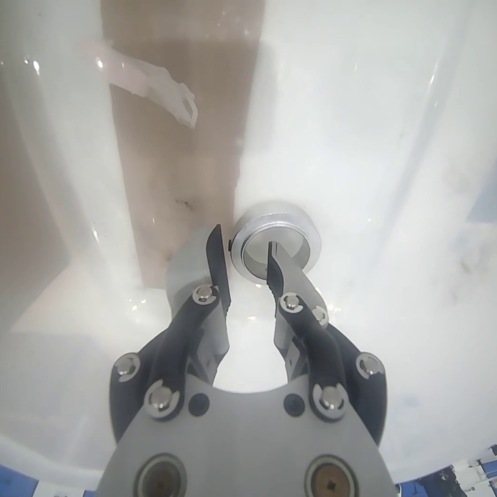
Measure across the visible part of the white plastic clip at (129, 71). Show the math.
Real span ~ 5.3 cm
Endpoints: (82, 45), (197, 109)
Span in pixels = sqrt((197 - 82)**2 + (109 - 45)**2) = 132 px
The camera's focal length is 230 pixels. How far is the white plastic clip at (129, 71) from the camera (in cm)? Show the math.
Distance = focal length * real span / span in pixels = 230 * 5.3 / 132 = 9.2 cm
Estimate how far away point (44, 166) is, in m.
0.11
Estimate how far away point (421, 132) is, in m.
0.10
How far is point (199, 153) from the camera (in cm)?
11.1
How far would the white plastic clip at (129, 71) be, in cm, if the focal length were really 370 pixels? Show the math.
Distance = focal length * real span / span in pixels = 370 * 5.3 / 132 = 14.9 cm
